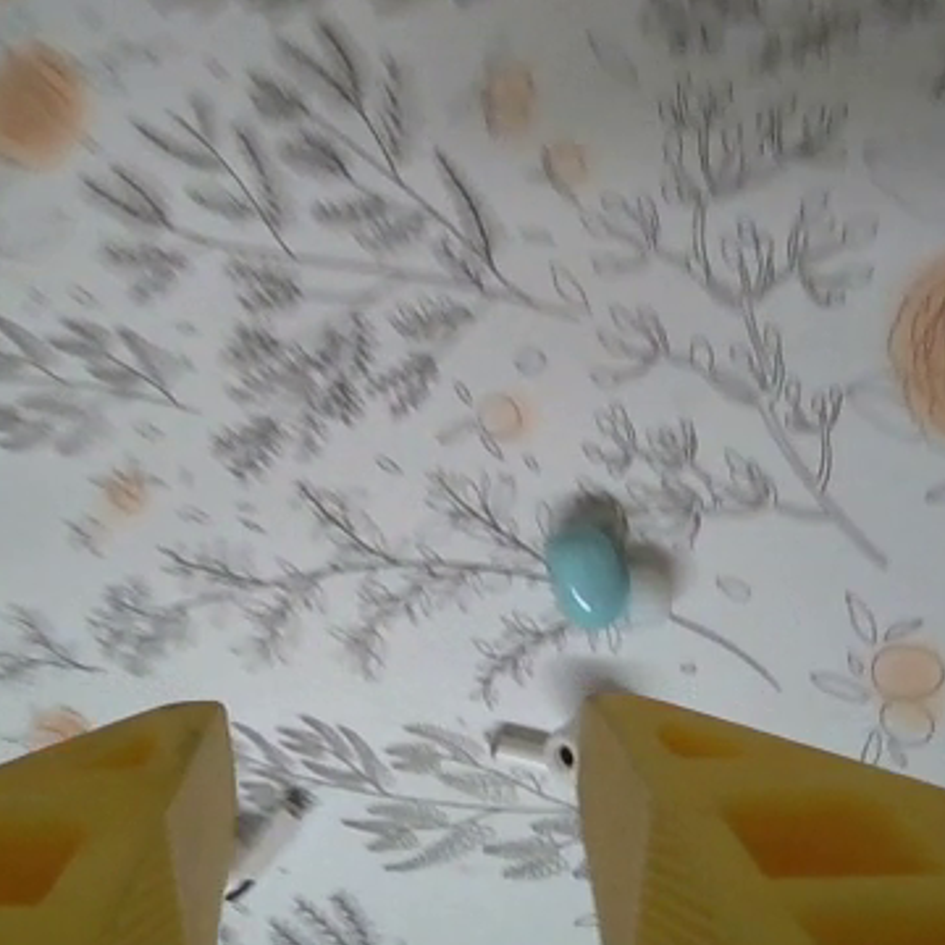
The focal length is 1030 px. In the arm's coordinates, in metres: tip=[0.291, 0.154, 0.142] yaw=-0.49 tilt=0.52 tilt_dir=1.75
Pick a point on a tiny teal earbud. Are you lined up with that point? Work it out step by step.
Tiny teal earbud: pixel (586, 563)
Going straight down, the gripper lands at: (603, 497)
Gap right in the picture ≈ -0.002 m
Gap up in the picture ≈ -0.011 m
Picture right, in the arm's axes = (cos(yaw), sin(yaw)) = (cos(-0.49), sin(-0.49)) = (0.882, -0.471)
Picture up, in the arm's axes = (-sin(yaw), cos(yaw)) = (0.471, 0.882)
Move = gap right × picture right + gap up × picture up = -0.002 × (0.882, -0.471) + (-0.011) × (0.471, 0.882) = (-0.007, -0.009) m
Target = tip + move = (0.291, 0.154) + (-0.007, -0.009) = (0.284, 0.145) m
Length of the move = √((-0.007)² + (-0.009)²) = 0.011 m
Lined up (within 0.02 m)? 0.011 < 0.02, so yes
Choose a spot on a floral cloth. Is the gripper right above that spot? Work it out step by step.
Floral cloth: pixel (156, 182)
Going straight down, the gripper lands at: (603, 497)
Gap right in the picture ≈ -0.103 m
Gap up in the picture ≈ 0.072 m
Picture right, in the arm's axes = (cos(yaw), sin(yaw)) = (cos(-0.49), sin(-0.49)) = (0.882, -0.471)
Picture up, in the arm's axes = (-sin(yaw), cos(yaw)) = (0.471, 0.882)
Move = gap right × picture right + gap up × picture up = -0.103 × (0.882, -0.471) + 0.072 × (0.471, 0.882) = (-0.057, 0.112) m
Target = tip + move = (0.291, 0.154) + (-0.057, 0.112) = (0.234, 0.266) m
Length of the move = √((-0.057)² + 0.112²) = 0.126 m
Lined up (within 0.02 m)? 0.126 ≥ 0.02, so no
